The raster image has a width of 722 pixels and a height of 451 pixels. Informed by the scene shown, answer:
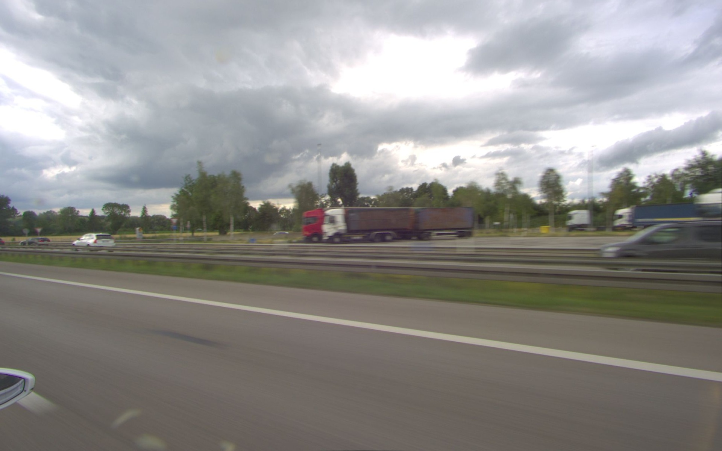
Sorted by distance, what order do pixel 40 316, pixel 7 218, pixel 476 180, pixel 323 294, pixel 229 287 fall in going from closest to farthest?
pixel 40 316 → pixel 323 294 → pixel 229 287 → pixel 7 218 → pixel 476 180

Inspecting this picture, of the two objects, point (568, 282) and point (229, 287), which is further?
point (229, 287)

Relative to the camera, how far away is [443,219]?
43314 mm

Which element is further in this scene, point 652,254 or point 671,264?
point 652,254

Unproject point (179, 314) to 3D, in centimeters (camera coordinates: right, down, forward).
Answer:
(-349, 150, 707)

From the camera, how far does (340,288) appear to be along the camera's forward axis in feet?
32.6

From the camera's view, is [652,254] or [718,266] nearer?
[718,266]

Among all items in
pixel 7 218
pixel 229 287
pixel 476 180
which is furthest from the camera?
pixel 476 180

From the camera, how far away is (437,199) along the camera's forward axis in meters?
65.3

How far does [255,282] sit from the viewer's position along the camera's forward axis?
1156 cm

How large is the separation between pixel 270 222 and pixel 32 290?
6816 centimetres

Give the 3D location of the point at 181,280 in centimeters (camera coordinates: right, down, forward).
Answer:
(-602, 154, 1236)

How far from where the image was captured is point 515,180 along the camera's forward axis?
2047 inches

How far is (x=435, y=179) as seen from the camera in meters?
65.3

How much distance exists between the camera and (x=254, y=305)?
25.6ft

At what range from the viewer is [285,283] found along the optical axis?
11011 mm

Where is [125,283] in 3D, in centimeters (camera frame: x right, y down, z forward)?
(-734, 154, 1147)

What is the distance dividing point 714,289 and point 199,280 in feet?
42.2

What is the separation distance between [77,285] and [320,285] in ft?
24.2

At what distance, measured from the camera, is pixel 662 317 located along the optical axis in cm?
642

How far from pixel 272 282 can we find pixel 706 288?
393 inches

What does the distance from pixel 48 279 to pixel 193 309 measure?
908 cm

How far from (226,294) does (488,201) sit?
6335 cm
